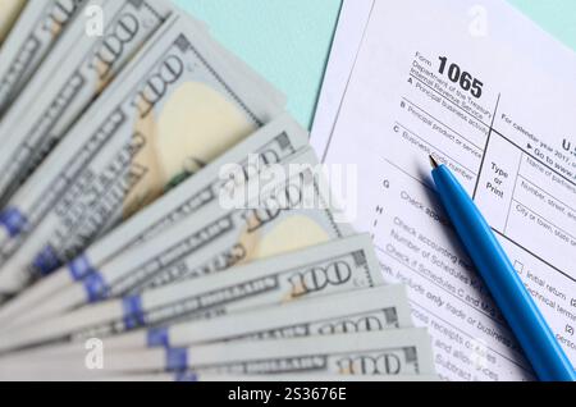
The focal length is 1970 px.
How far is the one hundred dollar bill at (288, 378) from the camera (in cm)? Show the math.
Edge pixels: (98, 378), (437, 378)
True span ≈ 10.6 cm
Apparent span = 437 - 98 = 339 px
Depth = focal length × true span / apparent span = 1970 × 10.6 / 339 = 61.6 cm
